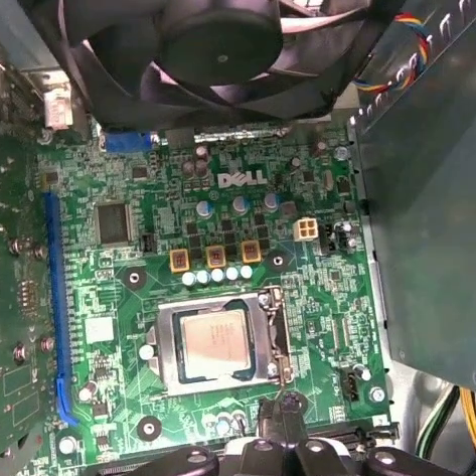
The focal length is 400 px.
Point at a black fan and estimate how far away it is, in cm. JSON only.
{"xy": [164, 85], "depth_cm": 15.3}
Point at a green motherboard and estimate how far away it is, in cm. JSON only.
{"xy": [164, 287], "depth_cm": 20.5}
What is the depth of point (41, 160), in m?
0.20
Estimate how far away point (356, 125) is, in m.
0.23
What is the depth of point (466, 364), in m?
0.16
